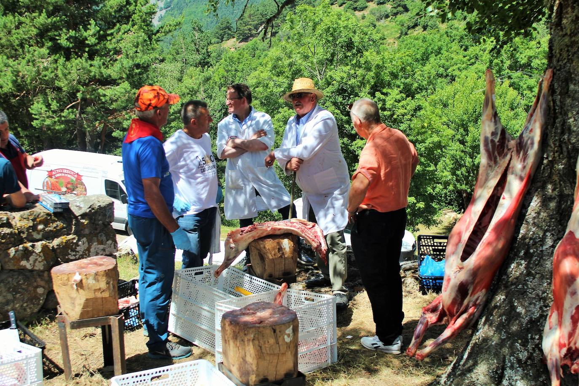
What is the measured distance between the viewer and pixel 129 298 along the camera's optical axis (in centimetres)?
511

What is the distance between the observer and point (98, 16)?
23.5 metres

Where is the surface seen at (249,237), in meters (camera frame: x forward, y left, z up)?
(4.75, 0.40, -0.44)

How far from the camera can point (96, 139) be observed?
30812 millimetres

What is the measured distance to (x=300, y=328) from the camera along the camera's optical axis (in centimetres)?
372

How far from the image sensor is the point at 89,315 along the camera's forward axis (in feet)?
11.6

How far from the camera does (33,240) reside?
4.88 meters

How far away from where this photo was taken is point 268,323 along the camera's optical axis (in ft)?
9.04

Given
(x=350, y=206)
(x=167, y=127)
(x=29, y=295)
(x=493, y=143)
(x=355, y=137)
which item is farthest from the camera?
(x=167, y=127)

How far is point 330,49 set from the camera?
2700 cm

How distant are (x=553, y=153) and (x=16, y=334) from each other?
13.1 feet

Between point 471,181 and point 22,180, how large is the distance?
19343 millimetres

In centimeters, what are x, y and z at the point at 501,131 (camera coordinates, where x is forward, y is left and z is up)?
(296, -130, 38)

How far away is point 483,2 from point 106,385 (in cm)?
537

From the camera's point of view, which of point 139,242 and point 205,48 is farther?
point 205,48

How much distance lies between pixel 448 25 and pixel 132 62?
4554 cm

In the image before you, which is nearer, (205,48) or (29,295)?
(29,295)

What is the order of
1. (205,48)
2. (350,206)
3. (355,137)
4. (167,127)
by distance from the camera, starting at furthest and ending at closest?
(205,48) → (167,127) → (355,137) → (350,206)

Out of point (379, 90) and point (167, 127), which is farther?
point (167, 127)

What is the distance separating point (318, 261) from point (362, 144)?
14791mm

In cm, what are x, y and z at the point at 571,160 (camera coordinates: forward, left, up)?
(261, -152, 17)

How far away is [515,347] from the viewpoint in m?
2.63

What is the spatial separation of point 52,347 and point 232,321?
8.10 ft
